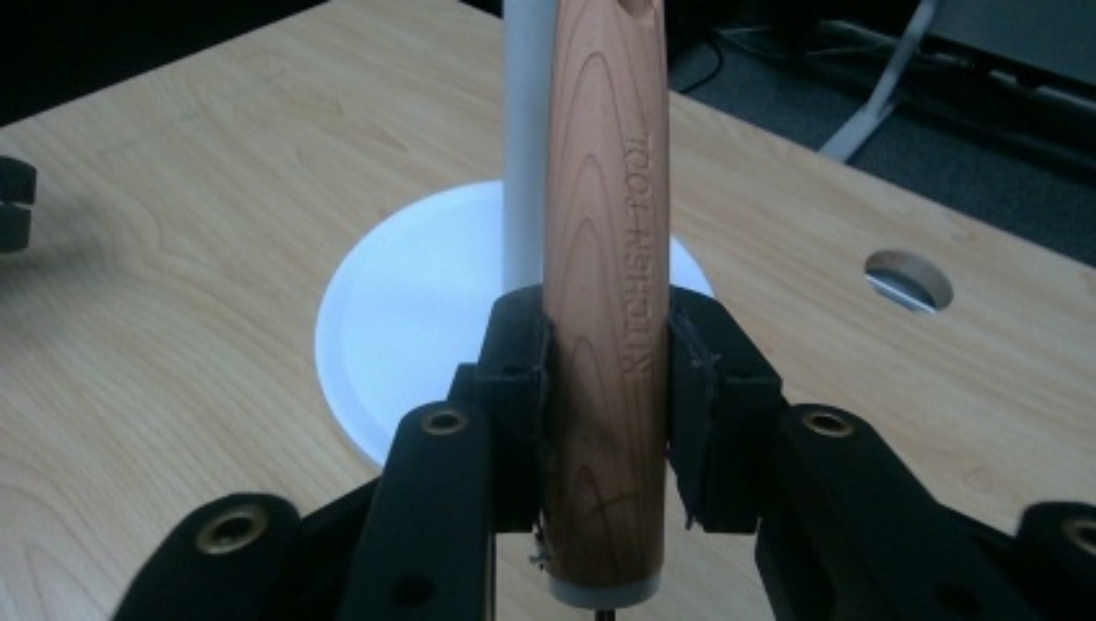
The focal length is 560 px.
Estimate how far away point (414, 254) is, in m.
0.315
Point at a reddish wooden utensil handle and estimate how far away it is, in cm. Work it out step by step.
Location: (608, 296)
Opposite edges: (544, 301), (668, 301)
Size in pixels = 668 − 544 = 124 px
Physical size ≈ 2.1 cm
Depth = focal length × physical size / size in pixels = 560 × 2.1 / 124 = 9.5 cm
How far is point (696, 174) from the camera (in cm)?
38.6
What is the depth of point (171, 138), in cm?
39.7
